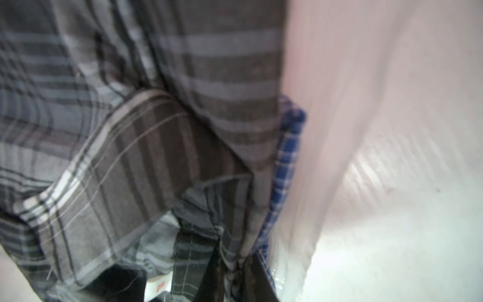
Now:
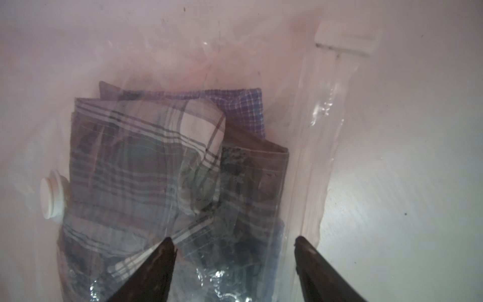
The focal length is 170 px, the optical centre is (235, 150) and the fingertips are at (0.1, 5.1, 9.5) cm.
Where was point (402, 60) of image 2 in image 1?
out of view
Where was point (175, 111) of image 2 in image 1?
out of view
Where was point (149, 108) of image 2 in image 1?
out of view
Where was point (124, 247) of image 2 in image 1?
[36, 173]
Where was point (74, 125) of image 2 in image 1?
out of view
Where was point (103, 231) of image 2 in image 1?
[6, 152]
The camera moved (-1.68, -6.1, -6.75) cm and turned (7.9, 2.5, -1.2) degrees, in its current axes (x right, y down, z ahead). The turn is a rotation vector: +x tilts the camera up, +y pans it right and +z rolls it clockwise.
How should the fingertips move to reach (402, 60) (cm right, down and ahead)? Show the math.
Match in image 1: out of view, so can't triangulate
Estimated depth ~ 12.8 cm
Right of the camera ~ 12.6 cm
Down from the camera ~ -6.4 cm
Offset = (right, down, depth) - fingertips = (12.6, -6.4, 12.8) - (0.1, 5.1, 9.5) = (12.5, -11.5, 3.3) cm
Would the fingertips close on that exact spot? no
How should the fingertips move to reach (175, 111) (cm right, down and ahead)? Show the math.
Match in image 1: out of view, so can't triangulate
Estimated depth ~ 14.2 cm
Right of the camera ~ -5.0 cm
Down from the camera ~ -3.1 cm
Offset = (right, down, depth) - fingertips = (-5.0, -3.1, 14.2) - (0.1, 5.1, 9.5) = (-5.1, -8.2, 4.7) cm
Would the fingertips close on that exact spot? no
